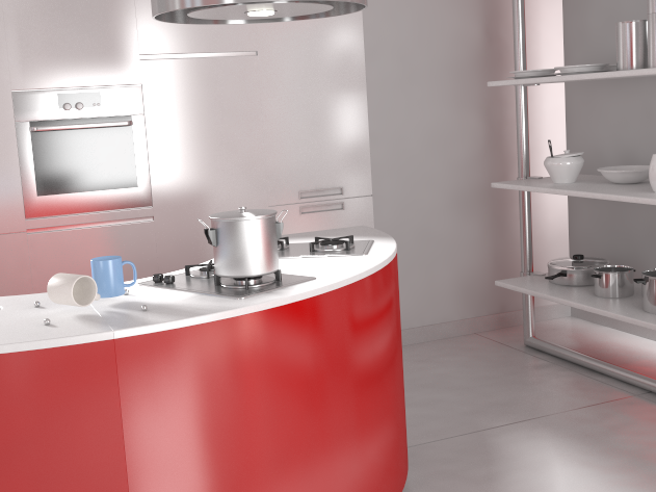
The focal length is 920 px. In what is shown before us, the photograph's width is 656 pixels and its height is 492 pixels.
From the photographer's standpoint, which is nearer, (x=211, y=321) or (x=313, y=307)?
(x=211, y=321)

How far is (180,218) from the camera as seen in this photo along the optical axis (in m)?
4.63

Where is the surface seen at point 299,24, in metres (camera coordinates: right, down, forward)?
(-0.14, -1.14, 4.75)

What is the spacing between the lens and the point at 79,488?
7.11 feet

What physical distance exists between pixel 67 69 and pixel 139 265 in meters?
1.00

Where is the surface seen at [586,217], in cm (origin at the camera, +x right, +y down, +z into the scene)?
(139, -15, 492)

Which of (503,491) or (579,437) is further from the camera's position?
(579,437)

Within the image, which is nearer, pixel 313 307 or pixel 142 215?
pixel 313 307

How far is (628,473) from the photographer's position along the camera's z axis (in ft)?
10.8

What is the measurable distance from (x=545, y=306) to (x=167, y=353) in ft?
12.2

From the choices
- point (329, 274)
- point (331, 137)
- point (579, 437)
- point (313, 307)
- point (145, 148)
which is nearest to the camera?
point (313, 307)

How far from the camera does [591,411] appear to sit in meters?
3.95

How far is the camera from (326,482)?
2.56 meters

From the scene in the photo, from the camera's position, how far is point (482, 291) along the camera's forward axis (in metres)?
5.37

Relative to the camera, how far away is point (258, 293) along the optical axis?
8.02 feet

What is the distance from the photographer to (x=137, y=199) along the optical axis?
4536 mm

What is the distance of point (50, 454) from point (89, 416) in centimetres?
12

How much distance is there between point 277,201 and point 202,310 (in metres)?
2.54

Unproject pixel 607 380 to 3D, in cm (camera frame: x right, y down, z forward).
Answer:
(132, 63, 435)

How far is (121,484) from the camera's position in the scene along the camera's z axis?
2.20m

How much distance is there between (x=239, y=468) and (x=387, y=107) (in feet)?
9.86

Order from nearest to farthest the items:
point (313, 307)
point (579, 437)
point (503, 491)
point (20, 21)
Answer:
point (313, 307), point (503, 491), point (579, 437), point (20, 21)

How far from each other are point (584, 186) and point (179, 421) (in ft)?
8.52
